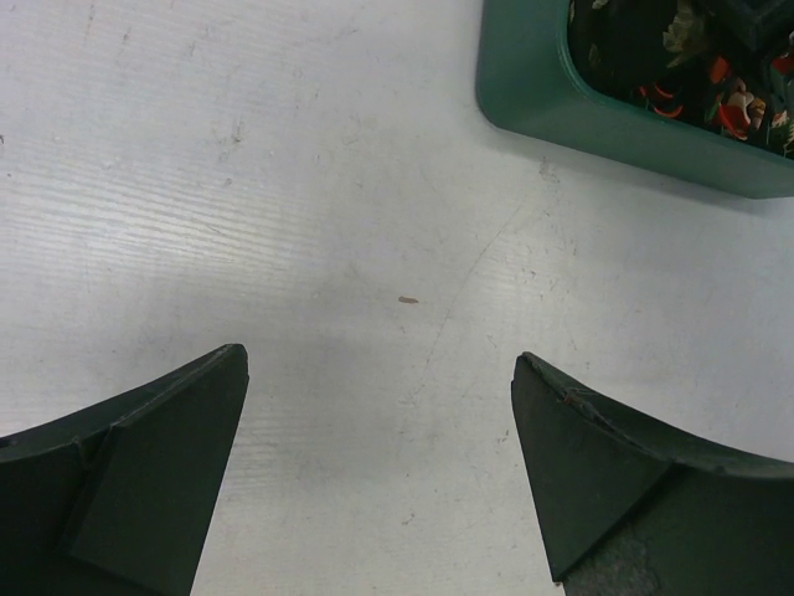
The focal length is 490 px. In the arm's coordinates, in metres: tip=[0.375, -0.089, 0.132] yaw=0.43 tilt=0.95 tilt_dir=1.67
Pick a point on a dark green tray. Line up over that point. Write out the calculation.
Dark green tray: pixel (534, 93)
Spot straight below the gripper: (295, 334)
Error right in the image ≈ 0.106 m
Error up in the image ≈ 0.122 m
Image right, in the arm's axes = (cos(yaw), sin(yaw)) = (cos(0.43), sin(0.43)) = (0.909, 0.417)
Image up, in the arm's axes = (-sin(yaw), cos(yaw)) = (-0.417, 0.909)
Move = error right × image right + error up × image up = 0.106 × (0.909, 0.417) + 0.122 × (-0.417, 0.909) = (0.045, 0.155) m
New position = tip + move = (0.375, -0.089) + (0.045, 0.155) = (0.420, 0.066) m
Length of the move = √(0.045² + 0.155²) = 0.161 m
Already lined up (within 0.02 m)? 0.161 ≥ 0.02, so no
